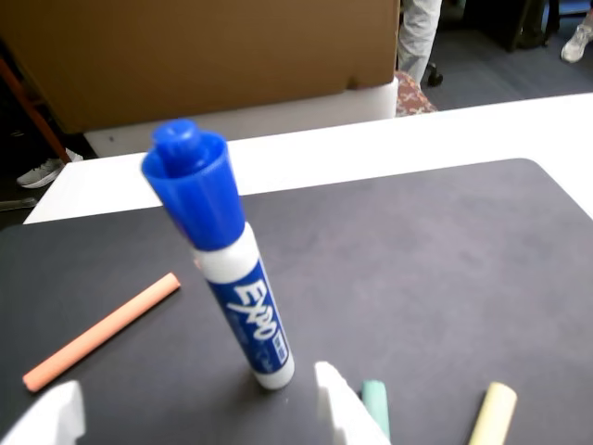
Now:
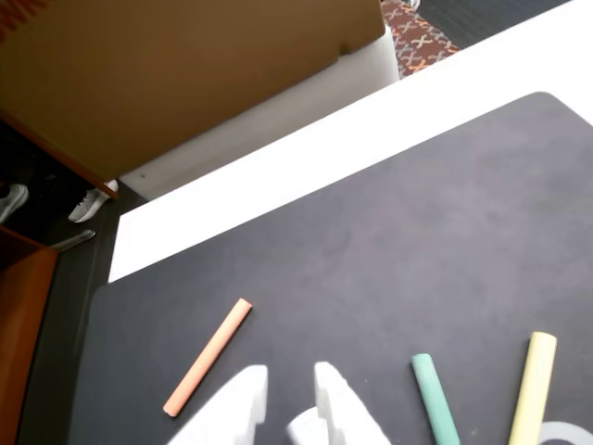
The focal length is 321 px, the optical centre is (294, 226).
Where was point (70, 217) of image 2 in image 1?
[19, 180]
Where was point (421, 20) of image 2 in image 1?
[422, 96]
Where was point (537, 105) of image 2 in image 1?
[522, 169]
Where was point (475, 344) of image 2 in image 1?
[425, 382]
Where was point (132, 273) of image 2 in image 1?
[55, 220]
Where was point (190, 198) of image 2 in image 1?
hidden
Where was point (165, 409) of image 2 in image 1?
[25, 380]
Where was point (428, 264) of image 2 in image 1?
[390, 286]
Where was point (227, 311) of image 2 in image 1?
[149, 284]
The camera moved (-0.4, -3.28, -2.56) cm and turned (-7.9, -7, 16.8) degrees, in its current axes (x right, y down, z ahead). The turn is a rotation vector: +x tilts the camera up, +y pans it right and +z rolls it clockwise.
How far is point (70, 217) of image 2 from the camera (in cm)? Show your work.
Same point in image 1: (19, 180)
Lens distortion: small
Corrected for the turn = (19, 180) rotated by (7.9, 7, -16.8) degrees = (70, 211)
Disparity in y = 211 − 217 = -6 px, too small to triangulate
Estimated depth ≈ 176.0 cm
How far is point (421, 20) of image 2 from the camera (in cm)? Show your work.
Same point in image 1: (422, 96)
Lens distortion: small
Corrected for the turn = (422, 96) rotated by (7.9, 7, -16.8) degrees = (425, -10)
Disparity in y = -10 − 20 = -30 px
Pixels from centre = -10 − 226 = -236 px
Depth = (focal length × move down − pixels from centre × move ahead) / disparity = (321 × (-3.28) − (-236) × (-2.56)) / (-30) = (-1052.88 − 604.16) / (-30) = -1657.04 / (-30) = 55.2 cm
